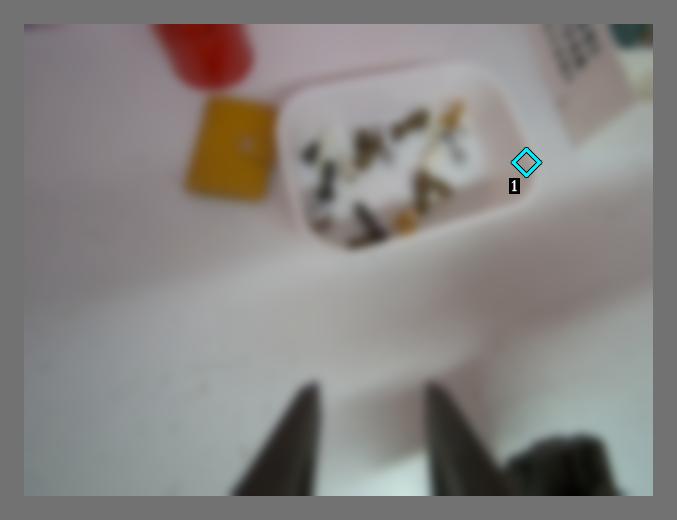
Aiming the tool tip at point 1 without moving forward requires 16 centimetres right and 1 centimetre up.
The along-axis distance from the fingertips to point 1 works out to 25 centimetres.
